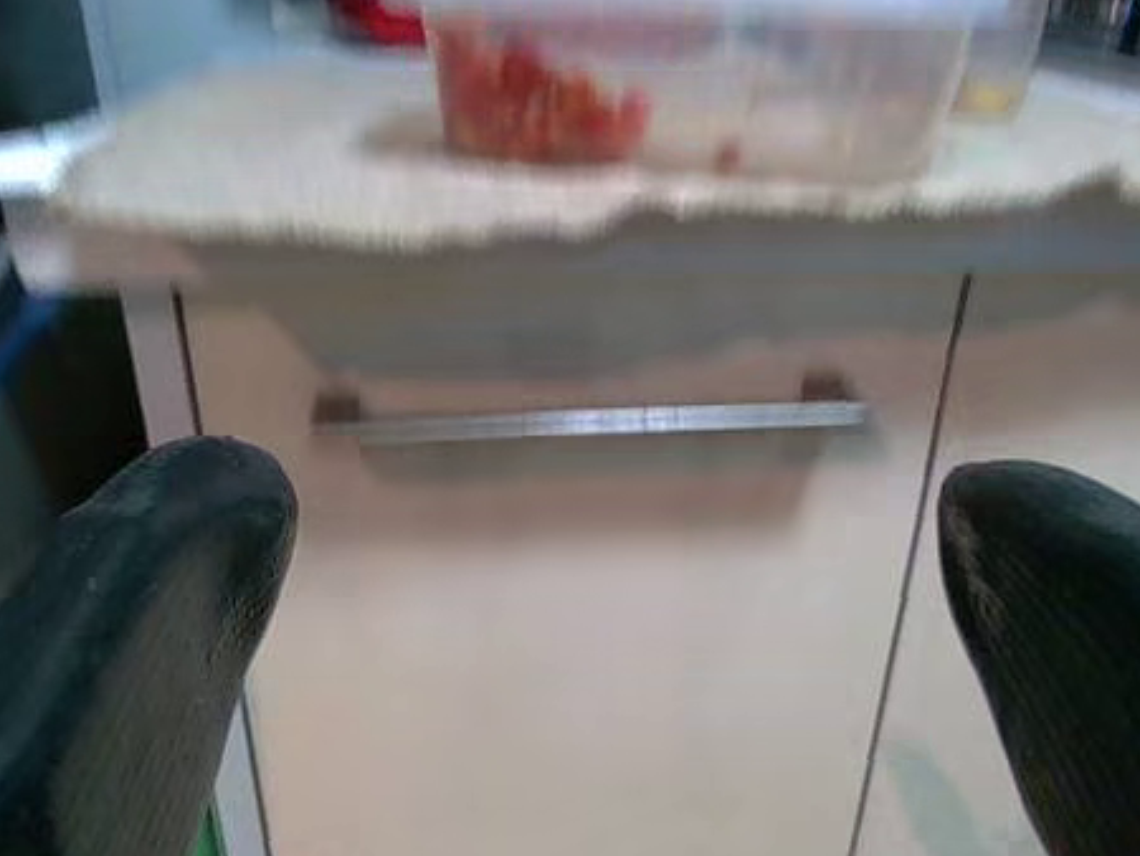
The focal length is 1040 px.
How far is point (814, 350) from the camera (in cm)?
39.7
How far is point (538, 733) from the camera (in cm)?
47.7
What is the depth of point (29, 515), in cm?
41.0
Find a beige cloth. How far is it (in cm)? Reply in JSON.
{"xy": [295, 153], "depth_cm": 37.4}
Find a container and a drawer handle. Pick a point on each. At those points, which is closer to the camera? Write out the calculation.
Container: pixel (576, 59), depth ≈ 31.6 cm
Drawer handle: pixel (829, 406), depth ≈ 39.8 cm
Compare the depths: 31.6 < 39.8
Closer: container
